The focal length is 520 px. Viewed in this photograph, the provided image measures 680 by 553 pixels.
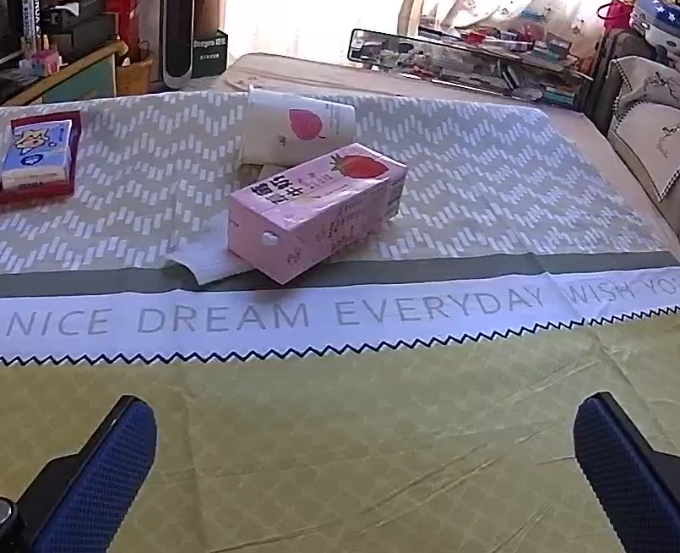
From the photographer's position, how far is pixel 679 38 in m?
1.830

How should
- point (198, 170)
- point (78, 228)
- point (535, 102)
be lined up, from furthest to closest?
point (535, 102) > point (198, 170) > point (78, 228)

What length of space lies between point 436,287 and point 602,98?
2.412 metres

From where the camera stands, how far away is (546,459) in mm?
226

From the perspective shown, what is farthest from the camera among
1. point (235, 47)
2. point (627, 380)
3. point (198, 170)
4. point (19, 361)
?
point (235, 47)

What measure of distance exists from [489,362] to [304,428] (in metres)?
0.109

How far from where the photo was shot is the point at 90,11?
5.580ft

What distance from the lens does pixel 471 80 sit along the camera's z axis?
2356 mm

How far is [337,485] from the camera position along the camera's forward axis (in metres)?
0.208

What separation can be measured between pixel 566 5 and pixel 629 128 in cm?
108.3

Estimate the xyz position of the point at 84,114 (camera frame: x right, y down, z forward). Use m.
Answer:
(-0.230, -0.142, 0.409)

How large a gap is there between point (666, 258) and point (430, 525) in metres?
0.333

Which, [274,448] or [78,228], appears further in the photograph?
[78,228]

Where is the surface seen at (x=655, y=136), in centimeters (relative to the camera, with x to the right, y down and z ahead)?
(119.4, -52.4, 165.4)

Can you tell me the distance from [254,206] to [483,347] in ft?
0.490

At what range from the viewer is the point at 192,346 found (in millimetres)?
257

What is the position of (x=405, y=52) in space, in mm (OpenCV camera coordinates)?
(326, -1122, 2428)

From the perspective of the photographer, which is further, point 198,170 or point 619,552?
point 198,170

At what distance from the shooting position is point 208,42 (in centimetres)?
247.2

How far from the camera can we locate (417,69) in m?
2.420

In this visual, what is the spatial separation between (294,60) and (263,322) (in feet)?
8.028

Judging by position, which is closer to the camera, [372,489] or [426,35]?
[372,489]

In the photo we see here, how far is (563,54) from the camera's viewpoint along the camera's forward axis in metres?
2.373
